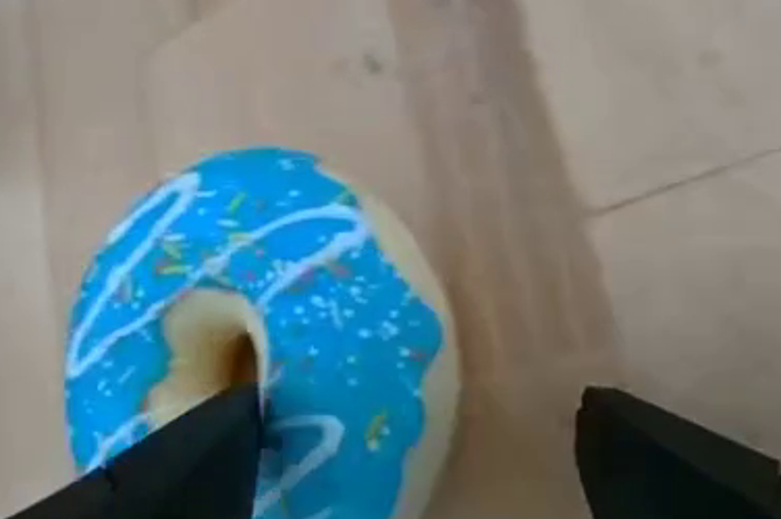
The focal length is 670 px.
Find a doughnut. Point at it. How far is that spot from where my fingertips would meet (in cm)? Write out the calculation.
Where the fingertips would meet: pixel (415, 408), depth ~ 10.9 cm
Doughnut: pixel (260, 281), depth ~ 10.7 cm
Ahead = object depth - fingertip depth = 10.7 - 10.9 = -0.2 cm
Right of the fingertips ~ -2.5 cm
Down from the fingertips ~ -2.1 cm
Straight-line distance = sqrt(ahead**2 + right**2 + down**2) = sqrt((-0.2)**2 + (-2.5)**2 + (-2.1)**2) = 3.3 cm
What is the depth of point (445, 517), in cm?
12.0
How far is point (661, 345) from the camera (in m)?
0.103
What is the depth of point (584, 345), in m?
0.109
